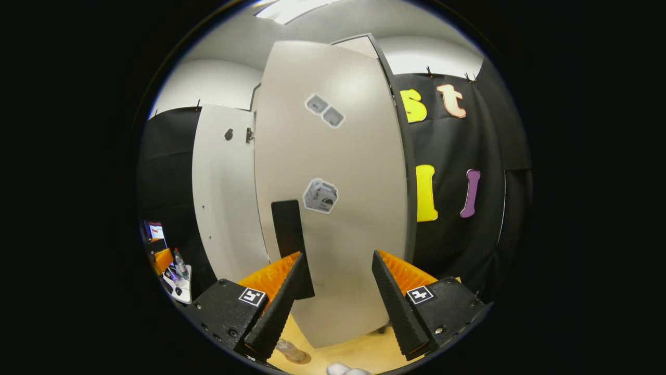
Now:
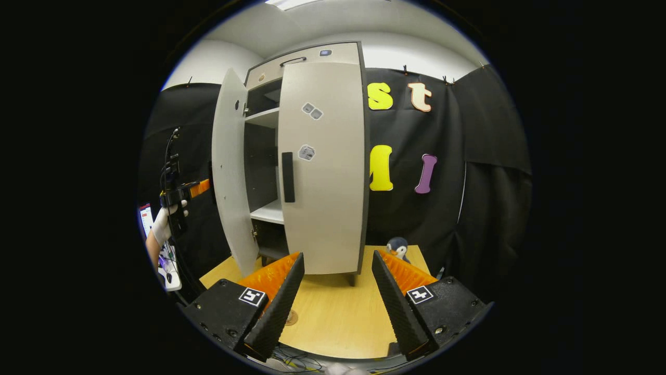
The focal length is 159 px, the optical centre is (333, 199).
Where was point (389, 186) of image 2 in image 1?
[434, 215]
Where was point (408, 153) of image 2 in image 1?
[451, 172]
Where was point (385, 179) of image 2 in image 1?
[430, 207]
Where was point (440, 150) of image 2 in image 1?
[482, 162]
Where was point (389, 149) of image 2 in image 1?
[431, 169]
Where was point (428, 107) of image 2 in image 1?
[463, 112]
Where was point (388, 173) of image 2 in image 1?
[432, 199]
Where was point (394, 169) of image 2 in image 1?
[438, 192]
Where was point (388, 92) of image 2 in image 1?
[419, 100]
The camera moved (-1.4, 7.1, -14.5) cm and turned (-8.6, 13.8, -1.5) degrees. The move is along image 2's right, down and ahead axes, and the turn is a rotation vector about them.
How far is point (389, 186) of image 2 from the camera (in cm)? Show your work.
Match in image 1: (434, 215)
Lens distortion: too large to triangulate
Depth by eye ≈ 91.7 cm
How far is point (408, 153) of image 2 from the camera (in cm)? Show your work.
Match in image 1: (451, 172)
Lens distortion: too large to triangulate
Depth by eye ≈ 83.0 cm
